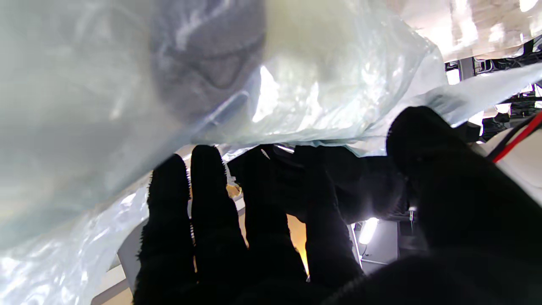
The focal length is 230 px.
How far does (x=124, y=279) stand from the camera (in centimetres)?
39.1

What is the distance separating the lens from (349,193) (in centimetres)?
17.3
